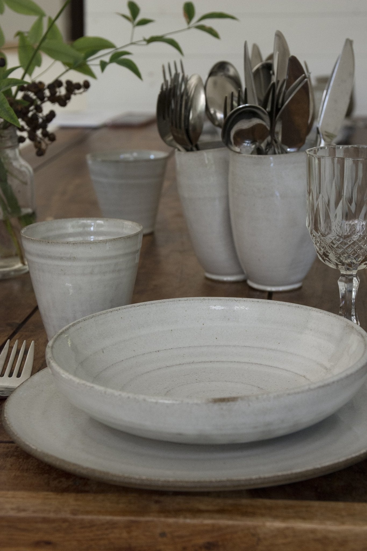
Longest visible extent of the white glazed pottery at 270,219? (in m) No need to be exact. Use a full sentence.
Taking its longest dimension, the white glazed pottery at 270,219 measures about 0.13 meters.
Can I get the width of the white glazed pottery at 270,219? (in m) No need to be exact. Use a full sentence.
From the image, the width of the white glazed pottery at 270,219 is estimated at 0.07 meters.
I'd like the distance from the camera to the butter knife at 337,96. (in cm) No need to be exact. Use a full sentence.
The butter knife at 337,96 is at a depth of 99 centimeters.
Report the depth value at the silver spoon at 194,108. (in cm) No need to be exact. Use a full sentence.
Measured from the camera, the silver spoon at 194,108 is 100 centimeters away.
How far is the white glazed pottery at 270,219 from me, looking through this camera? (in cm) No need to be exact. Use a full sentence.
The white glazed pottery at 270,219 sits 95 centimeters from the camera.
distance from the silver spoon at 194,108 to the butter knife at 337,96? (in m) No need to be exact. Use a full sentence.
The silver spoon at 194,108 and the butter knife at 337,96 sit about 0.14 meters from each other.
